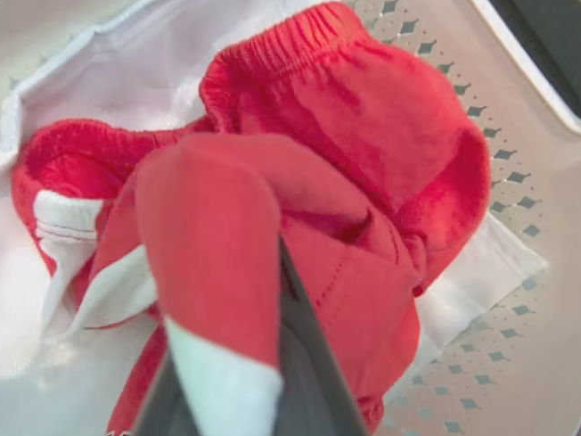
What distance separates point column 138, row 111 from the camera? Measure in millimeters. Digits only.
197
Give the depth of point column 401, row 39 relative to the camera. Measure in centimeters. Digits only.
20.2
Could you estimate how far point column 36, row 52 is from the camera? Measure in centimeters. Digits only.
15.4
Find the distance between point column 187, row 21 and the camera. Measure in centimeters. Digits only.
19.0
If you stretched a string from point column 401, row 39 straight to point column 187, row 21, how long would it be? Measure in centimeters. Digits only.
9.3
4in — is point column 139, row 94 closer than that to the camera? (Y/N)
N
